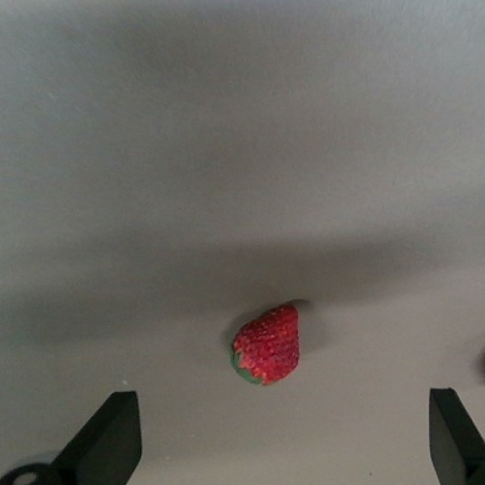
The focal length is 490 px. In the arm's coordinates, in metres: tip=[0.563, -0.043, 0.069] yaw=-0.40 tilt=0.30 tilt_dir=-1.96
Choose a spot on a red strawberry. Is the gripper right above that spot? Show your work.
Red strawberry: pixel (265, 345)
Going straight down, the gripper lands at: (292, 281)
Gap right in the picture ≈ -0.012 m
Gap up in the picture ≈ -0.021 m
Picture right, in the arm's axes = (cos(yaw), sin(yaw)) = (cos(-0.40), sin(-0.40)) = (0.921, -0.389)
Picture up, in the arm's axes = (-sin(yaw), cos(yaw)) = (0.389, 0.921)
Move = gap right × picture right + gap up × picture up = -0.012 × (0.921, -0.389) + (-0.021) × (0.389, 0.921) = (-0.019, -0.015) m
Target = tip + move = (0.563, -0.043) + (-0.019, -0.015) = (0.544, -0.058) m
Length of the move = √((-0.019)² + (-0.015)²) = 0.024 m
Lined up (within 0.02 m)? 0.024 ≥ 0.02, so no
